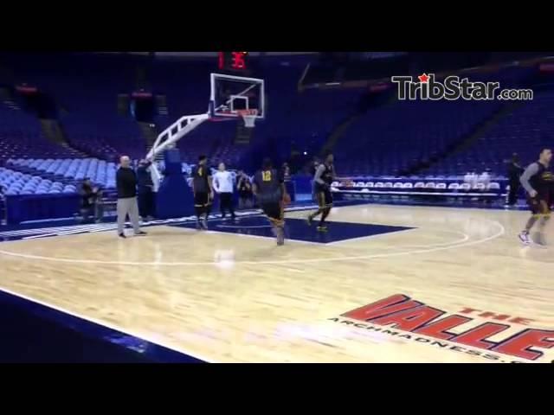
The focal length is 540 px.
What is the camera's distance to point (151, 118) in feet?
89.4

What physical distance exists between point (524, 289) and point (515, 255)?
6.86 ft

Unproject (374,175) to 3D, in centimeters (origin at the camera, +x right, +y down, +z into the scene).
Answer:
(392, -131, 2164)

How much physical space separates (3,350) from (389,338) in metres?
2.82

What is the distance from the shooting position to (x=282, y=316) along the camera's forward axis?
4.68 m

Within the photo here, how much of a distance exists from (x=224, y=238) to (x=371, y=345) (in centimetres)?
578

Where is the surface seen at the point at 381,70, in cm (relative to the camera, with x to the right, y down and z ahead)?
(543, -715, 2802)

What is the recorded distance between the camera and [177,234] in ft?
32.8

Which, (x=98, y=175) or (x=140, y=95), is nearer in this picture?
(x=98, y=175)

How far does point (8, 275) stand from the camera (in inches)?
263

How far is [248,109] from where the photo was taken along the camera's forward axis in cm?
1652

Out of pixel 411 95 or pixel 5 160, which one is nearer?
pixel 5 160

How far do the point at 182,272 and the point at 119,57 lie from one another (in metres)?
23.6

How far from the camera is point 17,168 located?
17547 mm

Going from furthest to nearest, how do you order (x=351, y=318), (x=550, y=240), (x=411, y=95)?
(x=411, y=95), (x=550, y=240), (x=351, y=318)

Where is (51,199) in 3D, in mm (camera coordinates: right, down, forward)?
(-5428, -198, 12945)

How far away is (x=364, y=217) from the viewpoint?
12.9 m

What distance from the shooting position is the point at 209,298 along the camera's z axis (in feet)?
17.5

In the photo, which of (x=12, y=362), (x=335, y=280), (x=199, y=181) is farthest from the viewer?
(x=199, y=181)

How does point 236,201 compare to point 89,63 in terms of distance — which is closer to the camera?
point 236,201

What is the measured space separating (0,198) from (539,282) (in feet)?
38.5

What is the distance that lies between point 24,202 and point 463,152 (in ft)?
52.6

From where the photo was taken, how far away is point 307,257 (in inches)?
294
